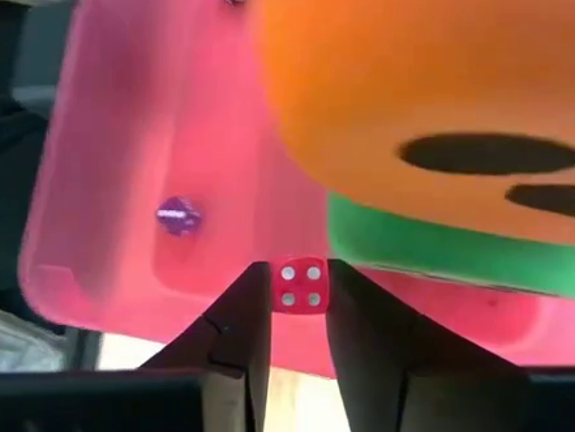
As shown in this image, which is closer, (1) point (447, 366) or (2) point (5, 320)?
(1) point (447, 366)

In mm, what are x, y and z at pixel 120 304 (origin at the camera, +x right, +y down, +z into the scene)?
(-70, 37, 174)

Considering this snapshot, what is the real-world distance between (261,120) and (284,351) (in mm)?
104

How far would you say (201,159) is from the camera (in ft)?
0.658

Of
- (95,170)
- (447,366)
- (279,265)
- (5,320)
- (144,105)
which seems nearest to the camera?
(447,366)

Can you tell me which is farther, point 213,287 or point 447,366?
point 213,287

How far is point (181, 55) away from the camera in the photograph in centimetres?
20.7

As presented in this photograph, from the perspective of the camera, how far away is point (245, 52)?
204 millimetres

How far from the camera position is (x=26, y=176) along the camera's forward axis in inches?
15.90

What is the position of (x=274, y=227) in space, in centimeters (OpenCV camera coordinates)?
(-0.6, 0.5, 18.9)

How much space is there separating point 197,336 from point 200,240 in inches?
5.13

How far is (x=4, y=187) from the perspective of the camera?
0.407 m

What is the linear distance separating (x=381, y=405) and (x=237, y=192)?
13.8cm

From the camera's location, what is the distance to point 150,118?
0.193 metres

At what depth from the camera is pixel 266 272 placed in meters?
0.098

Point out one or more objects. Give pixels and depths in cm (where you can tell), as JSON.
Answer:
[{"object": "tiny purple die", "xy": [177, 216], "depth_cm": 19.3}, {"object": "orange die", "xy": [476, 99]}, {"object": "small red die", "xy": [300, 287], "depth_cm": 9.8}]

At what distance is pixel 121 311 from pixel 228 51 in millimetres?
131

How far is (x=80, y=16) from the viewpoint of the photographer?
0.491 ft
